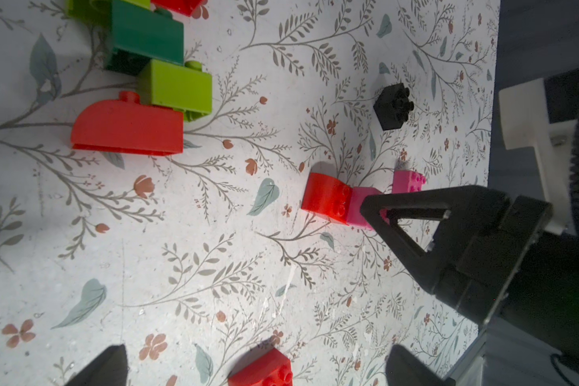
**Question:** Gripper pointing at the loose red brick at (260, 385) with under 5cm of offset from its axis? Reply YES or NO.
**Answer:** NO

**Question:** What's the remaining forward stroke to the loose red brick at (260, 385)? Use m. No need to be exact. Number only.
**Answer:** 0.06

